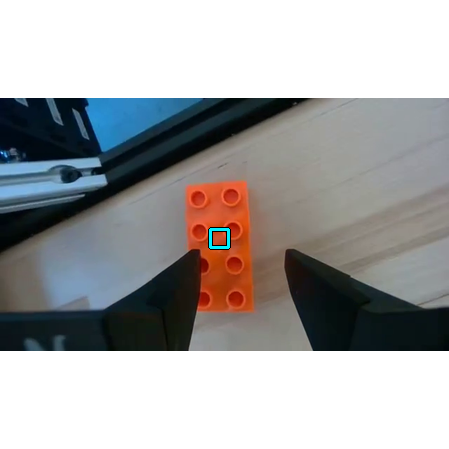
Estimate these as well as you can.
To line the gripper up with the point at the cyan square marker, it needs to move 1.4 cm to the left.
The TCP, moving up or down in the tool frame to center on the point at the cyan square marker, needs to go 1.1 cm up.
